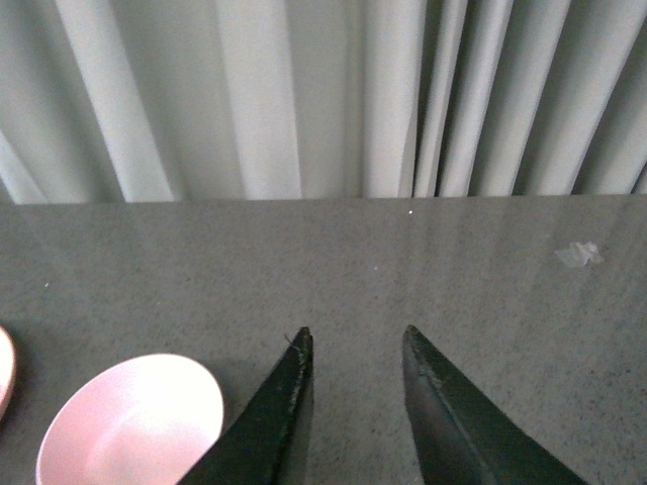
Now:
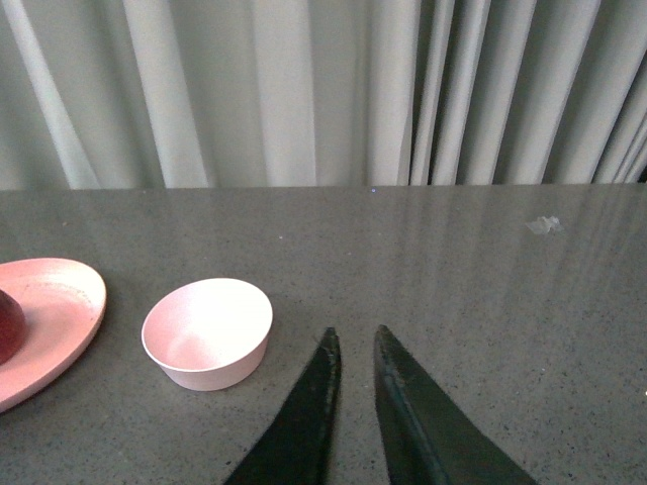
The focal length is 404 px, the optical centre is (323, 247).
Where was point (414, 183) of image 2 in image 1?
[419, 195]
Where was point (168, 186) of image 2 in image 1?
[127, 200]
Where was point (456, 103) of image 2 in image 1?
[472, 102]
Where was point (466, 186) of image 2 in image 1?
[481, 198]
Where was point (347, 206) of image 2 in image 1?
[337, 227]
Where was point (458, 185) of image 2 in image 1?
[471, 197]
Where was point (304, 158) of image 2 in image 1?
[286, 167]
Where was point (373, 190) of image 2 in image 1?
[369, 204]
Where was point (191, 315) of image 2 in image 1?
[123, 403]
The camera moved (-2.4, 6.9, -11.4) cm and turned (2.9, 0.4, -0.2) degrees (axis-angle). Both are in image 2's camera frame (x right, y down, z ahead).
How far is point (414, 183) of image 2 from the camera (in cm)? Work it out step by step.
In image 1: (419, 195)
Lens distortion: small
With the camera's turn undone = (419, 195) rotated by (-2.9, -0.4, 0.2) degrees = (416, 216)
Shift in y = 216 - 183 = 33 px
Pixels from centre = 216 - 247 = -31 px
Depth = (focal length * move down - pixels from centre * move ahead) / shift = (404 * 6.9 - (-31) * (-11.4)) / 33 = (2787.6 - 353.4) / 33 = 2434.2 / 33 = 73.8 cm
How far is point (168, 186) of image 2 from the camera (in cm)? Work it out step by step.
In image 1: (127, 200)
Lens distortion: small
With the camera's turn undone = (127, 200) rotated by (-2.9, -0.4, 0.2) degrees = (125, 220)
Shift in x = 125 - 168 = -43 px
Pixels from centre = 125 - 323 = -198 px
Depth = (focal length * move right - pixels from centre * move ahead) / shift = (404 * (-2.4) - (-198) * (-11.4)) / (-43) = (-969.6 - 2257.2) / (-43) = -3226.8 / (-43) = 75.0 cm
